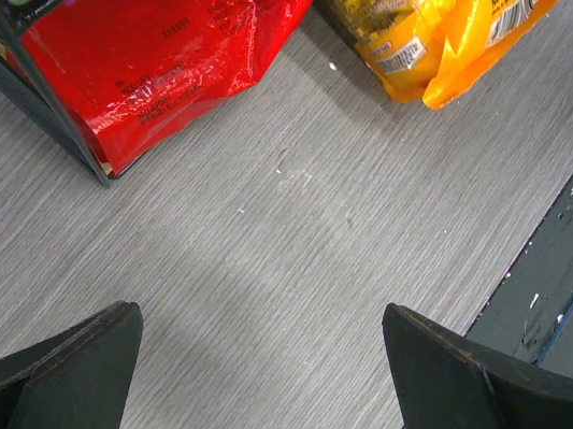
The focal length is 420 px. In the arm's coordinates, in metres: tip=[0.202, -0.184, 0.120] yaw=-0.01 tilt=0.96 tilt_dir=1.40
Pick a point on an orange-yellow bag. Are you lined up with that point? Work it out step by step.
Orange-yellow bag: at (428, 48)
Where the gripper would land if it went straight down: (223, 302)
Error right in the image ~ 0.103 m
Error up in the image ~ 0.138 m
Image right, in the arm's axes = (cos(yaw), sin(yaw)) = (cos(-0.01), sin(-0.01)) = (1.000, -0.010)
Image up, in the arm's axes = (-sin(yaw), cos(yaw)) = (0.010, 1.000)
Move = error right * image right + error up * image up = 0.103 * (1.000, -0.010) + 0.138 * (0.010, 1.000) = (0.104, 0.137) m
Target = tip + move = (0.202, -0.184) + (0.104, 0.137) = (0.306, -0.047) m
Distance to move = sqrt(0.104**2 + 0.137**2) = 0.172 m
Lined up (within 0.02 m)? 0.172 >= 0.02, so no
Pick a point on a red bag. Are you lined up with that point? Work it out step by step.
Red bag: at (134, 69)
Where the gripper would land if it went straight down: (223, 302)
Error right in the image ~ -0.048 m
Error up in the image ~ 0.100 m
Image right, in the arm's axes = (cos(yaw), sin(yaw)) = (cos(-0.01), sin(-0.01)) = (1.000, -0.010)
Image up, in the arm's axes = (-sin(yaw), cos(yaw)) = (0.010, 1.000)
Move = error right * image right + error up * image up = -0.048 * (1.000, -0.010) + 0.100 * (0.010, 1.000) = (-0.047, 0.100) m
Target = tip + move = (0.202, -0.184) + (-0.047, 0.100) = (0.155, -0.084) m
Distance to move = sqrt((-0.047)**2 + 0.100**2) = 0.110 m
Lined up (within 0.02 m)? 0.110 >= 0.02, so no
